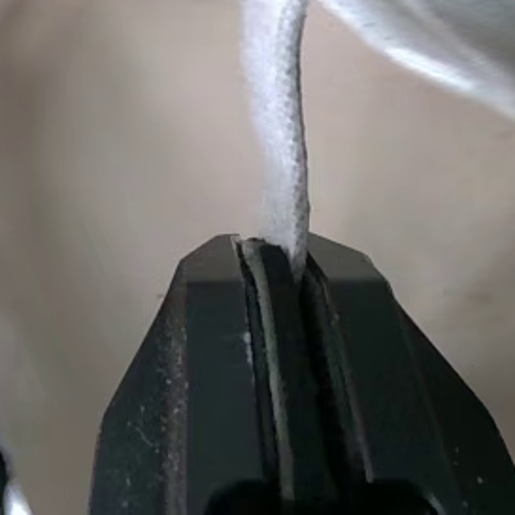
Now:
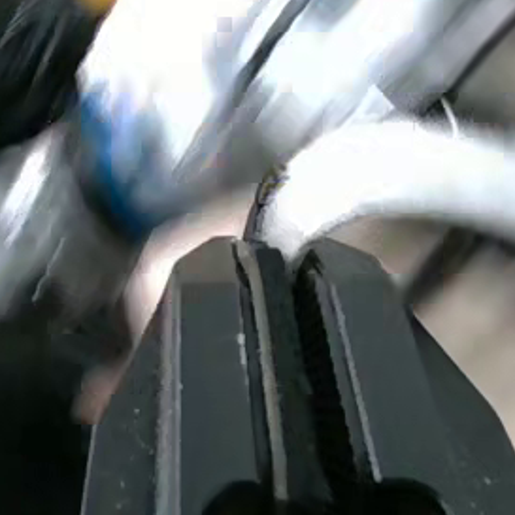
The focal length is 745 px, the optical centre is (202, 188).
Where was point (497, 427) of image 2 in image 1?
on the gripper
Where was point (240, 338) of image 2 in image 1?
on the gripper
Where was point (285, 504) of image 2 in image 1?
on the gripper
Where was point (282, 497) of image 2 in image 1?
on the gripper
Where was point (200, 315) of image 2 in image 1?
on the gripper
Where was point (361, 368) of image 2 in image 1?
on the gripper
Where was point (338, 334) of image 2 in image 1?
on the gripper
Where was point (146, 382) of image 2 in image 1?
on the gripper
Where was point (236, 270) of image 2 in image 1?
on the gripper
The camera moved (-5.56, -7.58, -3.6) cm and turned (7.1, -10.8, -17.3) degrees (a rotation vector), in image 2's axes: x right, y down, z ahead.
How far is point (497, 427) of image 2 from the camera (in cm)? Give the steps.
In image 1: it moves with the camera, so can't triangulate
Depth by eye: about 6.4 cm
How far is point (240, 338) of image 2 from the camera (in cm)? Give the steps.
In image 1: it moves with the camera, so can't triangulate
Depth by eye: about 6.7 cm
